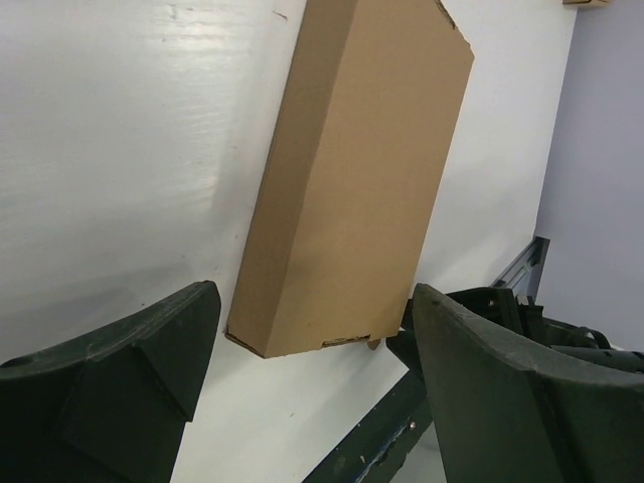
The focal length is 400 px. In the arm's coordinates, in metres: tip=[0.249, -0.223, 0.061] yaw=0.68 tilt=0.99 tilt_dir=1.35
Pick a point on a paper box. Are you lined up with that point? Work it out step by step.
Paper box: pixel (357, 171)
Going straight down, the gripper lands at: (224, 253)
Offset right in the image ≈ 0.060 m
Offset up in the image ≈ 0.034 m
Image right, in the arm's axes = (cos(yaw), sin(yaw)) = (cos(0.68), sin(0.68)) = (0.778, 0.629)
Image up, in the arm's axes = (-sin(yaw), cos(yaw)) = (-0.629, 0.778)
Move = offset right × image right + offset up × image up = 0.060 × (0.778, 0.629) + 0.034 × (-0.629, 0.778) = (0.025, 0.064) m
Goal = tip + move = (0.249, -0.223) + (0.025, 0.064) = (0.274, -0.159) m
Distance to move = √(0.025² + 0.064²) = 0.069 m
Lined up (within 0.02 m)? 0.069 ≥ 0.02, so no
